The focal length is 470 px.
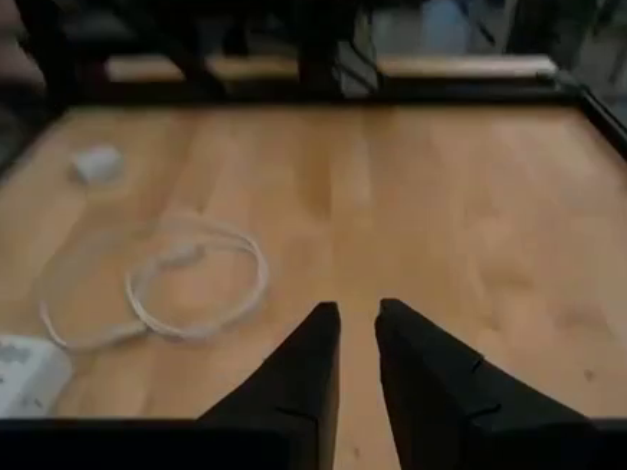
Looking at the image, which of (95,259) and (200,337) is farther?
(95,259)

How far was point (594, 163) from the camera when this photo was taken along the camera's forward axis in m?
0.53

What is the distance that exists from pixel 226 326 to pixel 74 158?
32.7 cm

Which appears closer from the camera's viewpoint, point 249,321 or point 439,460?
point 439,460

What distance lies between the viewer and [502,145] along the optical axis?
563mm

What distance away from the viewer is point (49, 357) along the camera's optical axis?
30.4cm

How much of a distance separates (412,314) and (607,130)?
0.60 m

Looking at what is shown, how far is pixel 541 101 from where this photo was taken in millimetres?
637

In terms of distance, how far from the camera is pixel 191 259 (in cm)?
41.9

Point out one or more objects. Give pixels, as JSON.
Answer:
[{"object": "cable", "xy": [157, 282]}]

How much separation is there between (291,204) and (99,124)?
12.34 inches

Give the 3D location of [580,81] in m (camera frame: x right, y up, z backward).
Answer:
(0.373, 0.215, -0.654)

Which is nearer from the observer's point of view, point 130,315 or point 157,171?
point 130,315

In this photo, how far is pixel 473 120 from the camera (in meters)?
0.61

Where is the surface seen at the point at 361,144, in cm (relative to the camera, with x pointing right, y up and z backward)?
(5.8, 10.9, -56.7)

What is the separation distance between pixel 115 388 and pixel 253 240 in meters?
0.17

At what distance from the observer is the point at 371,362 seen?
0.33 metres

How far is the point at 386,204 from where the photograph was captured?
47.7 cm
